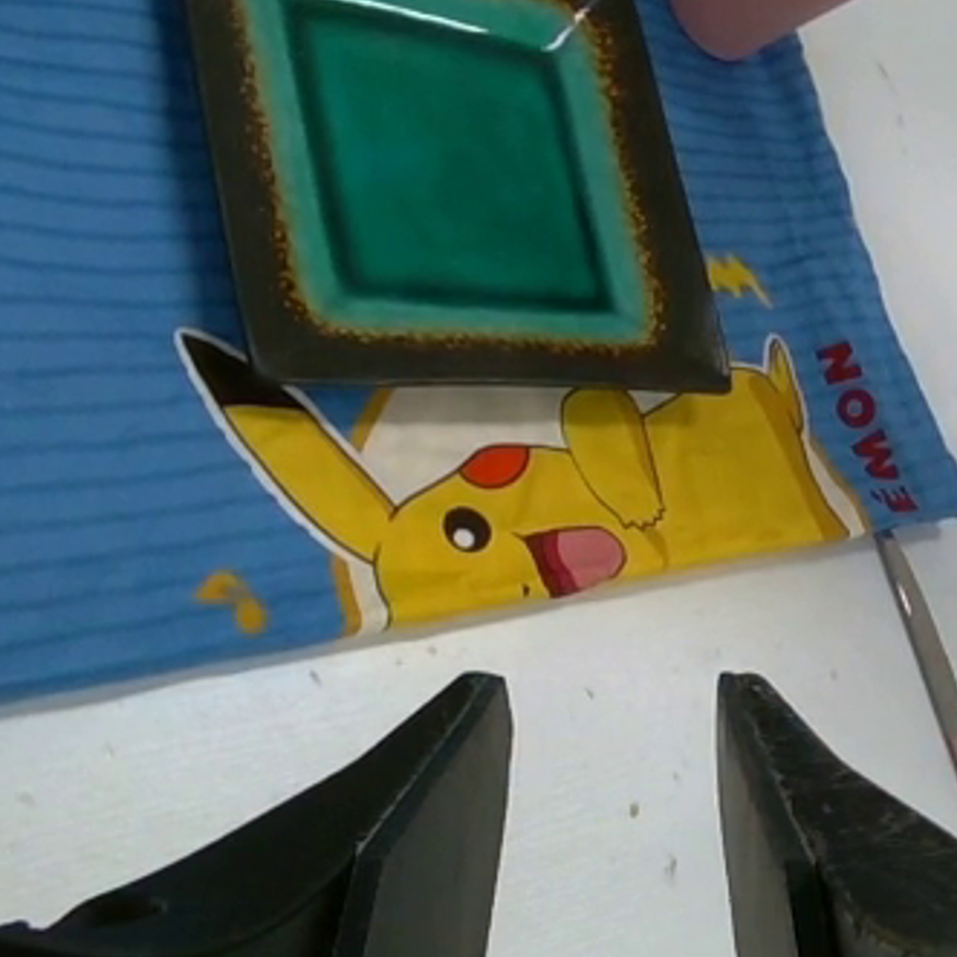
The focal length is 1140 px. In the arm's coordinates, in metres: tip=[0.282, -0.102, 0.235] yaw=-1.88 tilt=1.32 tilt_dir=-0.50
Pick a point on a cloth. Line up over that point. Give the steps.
Cloth: at (27, 501)
Spot straight below the gripper: (170, 855)
Error right in the image: about -0.054 m
Error up in the image: about 0.093 m
Image right, in the arm's axes = (cos(yaw), sin(yaw)) = (cos(-1.88), sin(-1.88)) = (-0.304, -0.953)
Image up, in the arm's axes = (-sin(yaw), cos(yaw)) = (0.953, -0.304)
Move = error right * image right + error up * image up = -0.054 * (-0.304, -0.953) + 0.093 * (0.953, -0.304) = (0.105, 0.023) m
New position = tip + move = (0.282, -0.102) + (0.105, 0.023) = (0.387, -0.079) m
Length of the move = sqrt(0.105^2 + 0.023^2) = 0.107 m
Lined up already (within 0.02 m)? 0.107 >= 0.02, so no
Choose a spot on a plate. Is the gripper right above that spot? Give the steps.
Plate: at (452, 198)
Spot straight below the gripper: (170, 855)
Error right in the image: about 0.067 m
Error up in the image: about 0.251 m
Image right, in the arm's axes = (cos(yaw), sin(yaw)) = (cos(-1.88), sin(-1.88)) = (-0.304, -0.953)
Image up, in the arm's axes = (-sin(yaw), cos(yaw)) = (0.953, -0.304)
Move = error right * image right + error up * image up = 0.067 * (-0.304, -0.953) + 0.251 * (0.953, -0.304) = (0.219, -0.140) m
New position = tip + move = (0.282, -0.102) + (0.219, -0.140) = (0.501, -0.242) m
Length of the move = sqrt(0.219^2 + (-0.140)^2) = 0.260 m
Lined up (within 0.02 m)? 0.260 >= 0.02, so no
